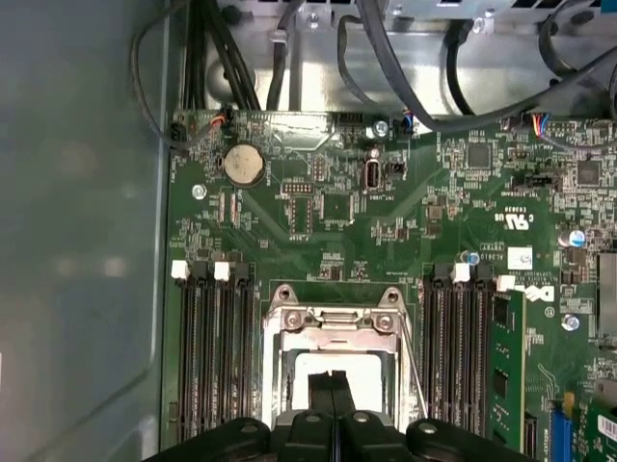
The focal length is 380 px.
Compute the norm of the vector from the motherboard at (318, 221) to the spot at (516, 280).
10.7 cm
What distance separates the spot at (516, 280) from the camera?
19.8 cm
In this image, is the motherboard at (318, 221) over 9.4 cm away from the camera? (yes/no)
Yes
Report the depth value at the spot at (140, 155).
17.3 cm
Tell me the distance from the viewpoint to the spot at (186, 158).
20.1 cm
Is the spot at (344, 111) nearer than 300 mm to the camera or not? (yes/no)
Yes
